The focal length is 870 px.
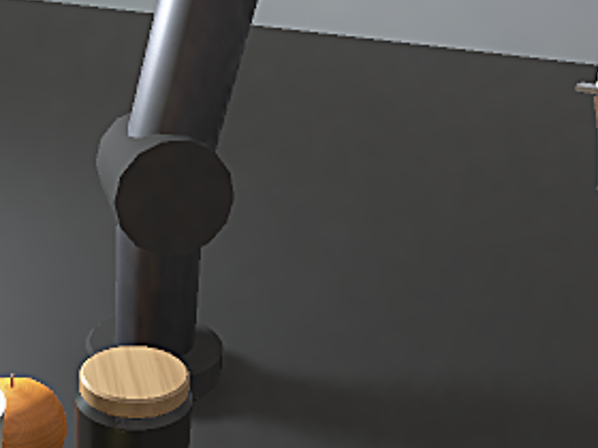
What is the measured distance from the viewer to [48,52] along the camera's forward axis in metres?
2.27

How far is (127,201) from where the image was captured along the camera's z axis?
0.69 meters

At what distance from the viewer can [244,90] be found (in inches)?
79.77

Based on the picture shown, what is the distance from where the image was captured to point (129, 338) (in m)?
0.77

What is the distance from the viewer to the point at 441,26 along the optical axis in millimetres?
2817

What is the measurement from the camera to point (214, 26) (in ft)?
2.24
